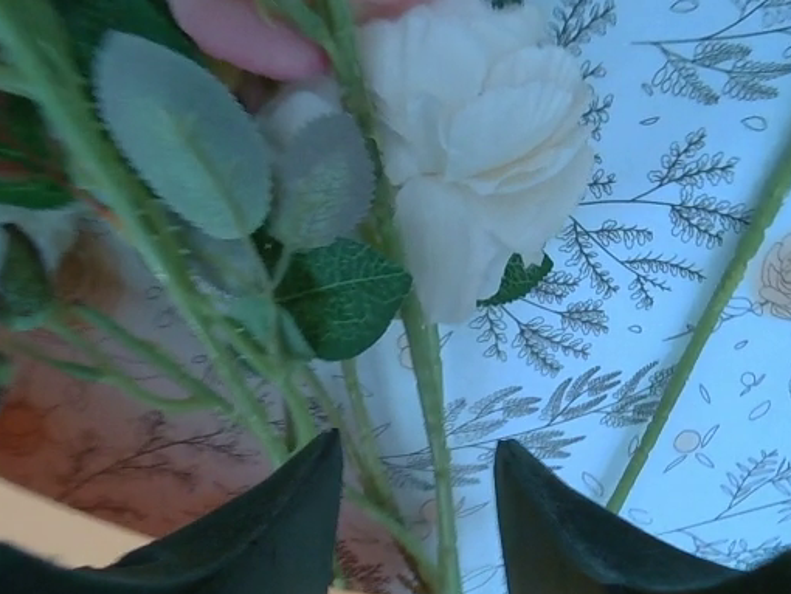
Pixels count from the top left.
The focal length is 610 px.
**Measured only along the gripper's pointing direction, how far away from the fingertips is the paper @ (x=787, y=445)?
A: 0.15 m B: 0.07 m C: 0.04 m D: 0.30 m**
C

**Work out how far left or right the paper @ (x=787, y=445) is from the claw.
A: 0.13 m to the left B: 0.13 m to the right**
B

